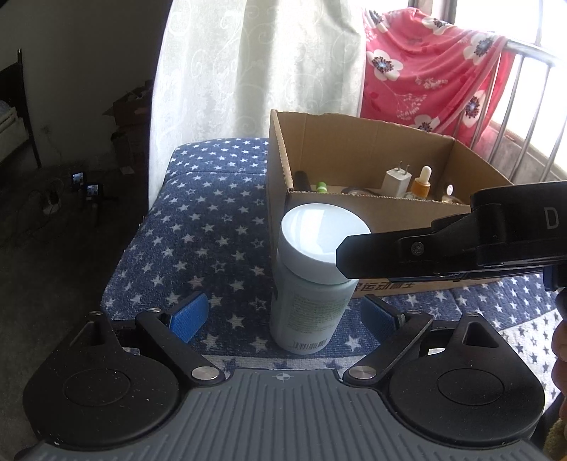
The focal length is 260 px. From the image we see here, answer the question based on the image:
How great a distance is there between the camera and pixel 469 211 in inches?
7.22

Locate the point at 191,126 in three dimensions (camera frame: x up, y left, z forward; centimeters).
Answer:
(23.5, 19.8, 51.0)

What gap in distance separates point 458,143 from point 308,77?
0.76 metres

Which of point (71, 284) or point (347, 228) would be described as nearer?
point (347, 228)

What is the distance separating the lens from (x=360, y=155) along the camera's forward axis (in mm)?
375

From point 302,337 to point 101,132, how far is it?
69.33 inches

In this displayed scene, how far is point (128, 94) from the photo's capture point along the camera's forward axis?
41.86 inches

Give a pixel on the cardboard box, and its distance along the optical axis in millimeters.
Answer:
(357, 156), 376 millimeters

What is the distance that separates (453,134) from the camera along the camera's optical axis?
3.624ft

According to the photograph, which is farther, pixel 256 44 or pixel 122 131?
pixel 122 131

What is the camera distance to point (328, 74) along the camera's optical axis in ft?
3.08

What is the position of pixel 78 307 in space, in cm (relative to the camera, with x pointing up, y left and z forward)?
(-23.4, 69.1, 67.2)

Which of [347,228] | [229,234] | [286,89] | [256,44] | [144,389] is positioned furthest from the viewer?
[286,89]

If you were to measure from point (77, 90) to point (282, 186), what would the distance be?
69.70 inches

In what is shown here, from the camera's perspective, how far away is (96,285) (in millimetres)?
750

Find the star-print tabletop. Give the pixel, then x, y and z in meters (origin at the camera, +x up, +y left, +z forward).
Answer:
(212, 227), at (0.011, 0.083, 0.297)

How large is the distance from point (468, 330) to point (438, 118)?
134.4 cm

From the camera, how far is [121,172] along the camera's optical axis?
1.29 metres

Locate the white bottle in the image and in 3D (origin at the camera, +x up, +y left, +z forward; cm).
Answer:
[312, 283], at (-2.4, -1.4, 13.8)

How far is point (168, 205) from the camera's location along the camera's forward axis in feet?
1.07
